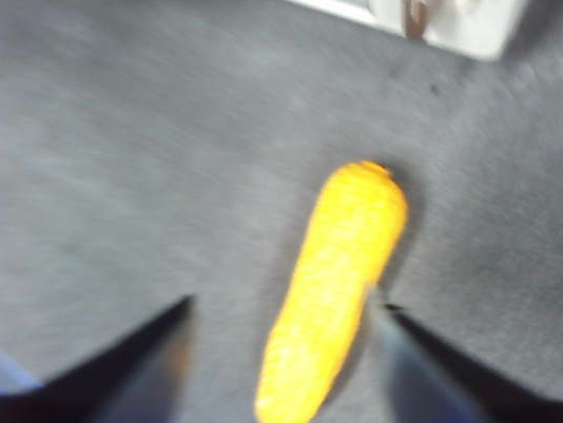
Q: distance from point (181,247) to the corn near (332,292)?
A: 101 mm
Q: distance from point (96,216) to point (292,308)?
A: 144 mm
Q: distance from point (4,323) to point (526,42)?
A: 341 mm
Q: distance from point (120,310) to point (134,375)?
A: 205 mm
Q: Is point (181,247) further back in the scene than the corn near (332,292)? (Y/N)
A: Y
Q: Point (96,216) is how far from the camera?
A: 294 mm
